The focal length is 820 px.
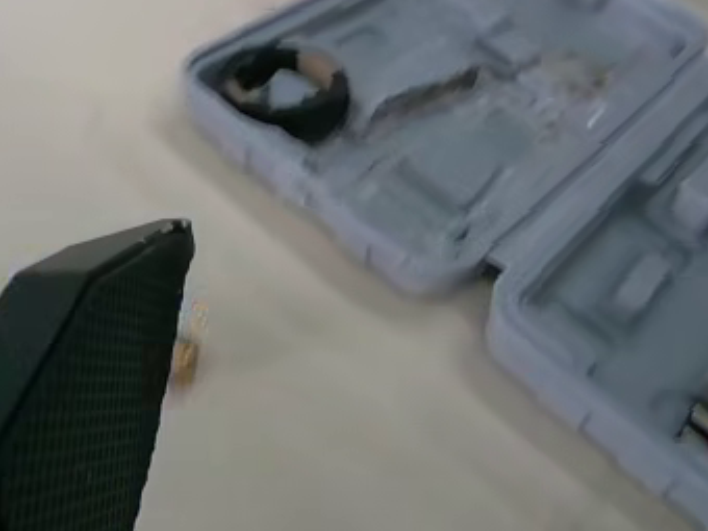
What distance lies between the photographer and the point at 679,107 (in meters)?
0.30

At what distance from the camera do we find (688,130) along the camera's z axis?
0.29 meters

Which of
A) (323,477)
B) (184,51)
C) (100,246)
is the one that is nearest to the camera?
(100,246)

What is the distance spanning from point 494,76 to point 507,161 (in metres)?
0.05

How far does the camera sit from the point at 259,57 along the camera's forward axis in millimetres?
282

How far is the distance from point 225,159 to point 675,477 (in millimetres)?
165

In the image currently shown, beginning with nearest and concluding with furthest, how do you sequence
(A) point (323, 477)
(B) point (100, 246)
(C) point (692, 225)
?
(B) point (100, 246), (A) point (323, 477), (C) point (692, 225)

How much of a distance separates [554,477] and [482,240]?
72 mm

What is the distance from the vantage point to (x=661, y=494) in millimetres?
210

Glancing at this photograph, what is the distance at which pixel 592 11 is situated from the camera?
34.8 cm

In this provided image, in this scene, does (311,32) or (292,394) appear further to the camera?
(311,32)

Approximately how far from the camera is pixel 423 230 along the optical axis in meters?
0.26

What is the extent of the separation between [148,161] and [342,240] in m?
0.07

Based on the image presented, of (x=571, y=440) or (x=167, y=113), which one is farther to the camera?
(x=167, y=113)

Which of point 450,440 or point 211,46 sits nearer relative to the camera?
point 450,440

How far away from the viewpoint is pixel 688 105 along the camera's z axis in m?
0.30

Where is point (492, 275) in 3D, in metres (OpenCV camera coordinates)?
(0.042, 0.003, 0.253)

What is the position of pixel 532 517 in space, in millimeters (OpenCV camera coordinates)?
(45, 63, 212)

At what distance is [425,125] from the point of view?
11.22 inches

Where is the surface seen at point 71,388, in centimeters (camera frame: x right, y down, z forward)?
(-2.4, 1.0, 7.2)

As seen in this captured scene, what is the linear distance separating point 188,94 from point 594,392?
15.3 centimetres

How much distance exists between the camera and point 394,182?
0.875 feet

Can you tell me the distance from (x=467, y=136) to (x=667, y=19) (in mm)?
123
